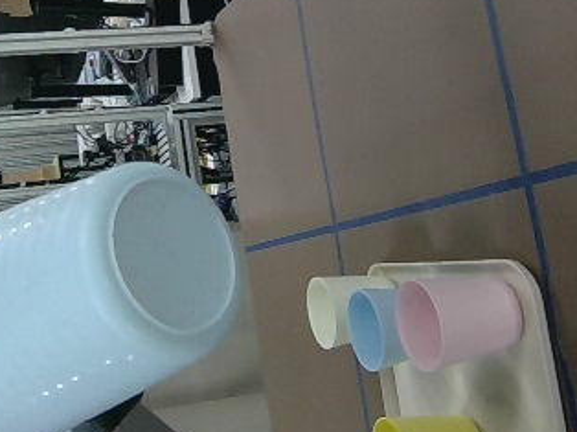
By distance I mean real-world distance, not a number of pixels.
Between the point at column 294, row 135 and the point at column 357, row 250, the distance is 22 centimetres.
The camera sees the point at column 407, row 204 at a depth of 90 centimetres.
Checking the point at column 473, row 140 against the point at column 307, row 19, the farther from the camera turns out to be the point at column 307, row 19.
The direct distance between the point at column 307, row 19 and the point at column 74, row 383 works out to 88 centimetres.
Measured from the camera, the point at column 357, row 250 is 103 centimetres away.
